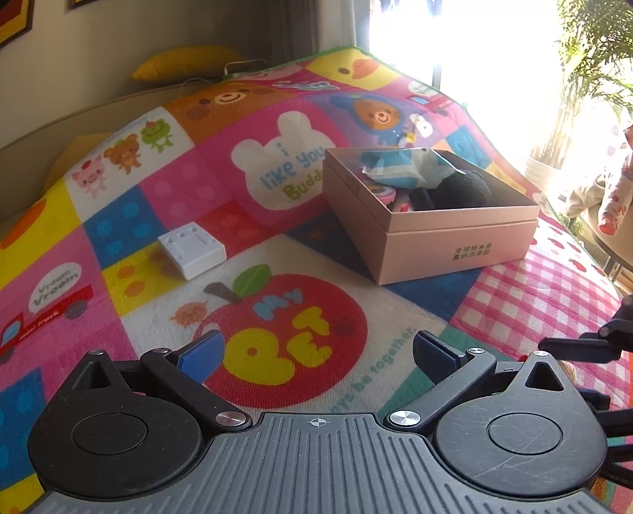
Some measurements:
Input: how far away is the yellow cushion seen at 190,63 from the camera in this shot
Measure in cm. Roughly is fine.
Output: Approx. 75 cm.
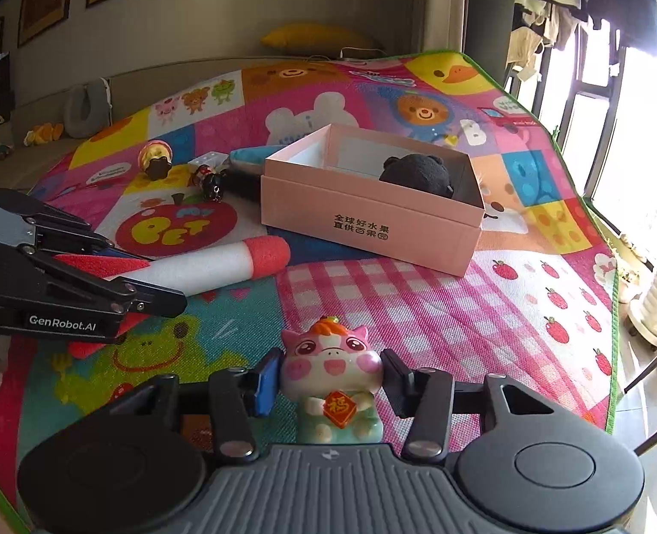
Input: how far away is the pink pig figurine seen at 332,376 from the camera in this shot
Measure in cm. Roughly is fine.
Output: Approx. 11 cm.
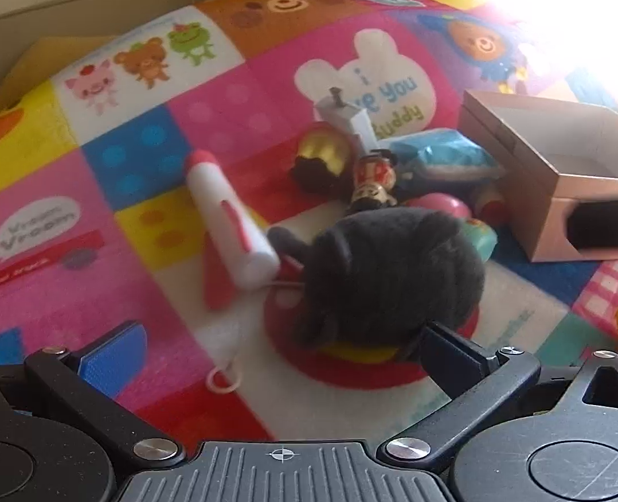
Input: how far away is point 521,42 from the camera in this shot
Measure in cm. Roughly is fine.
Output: Approx. 48 cm.
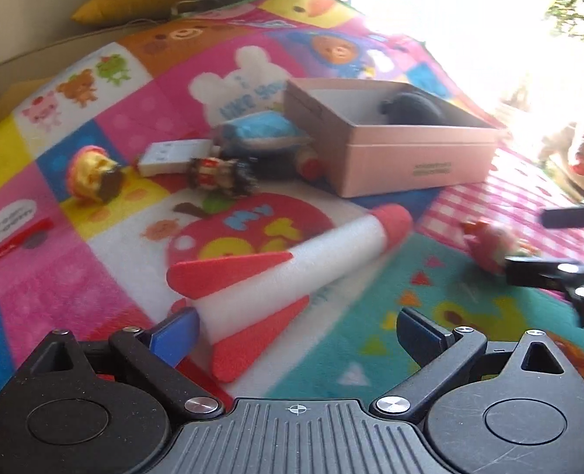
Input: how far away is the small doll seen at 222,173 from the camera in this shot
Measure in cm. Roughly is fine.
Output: Approx. 28 cm.
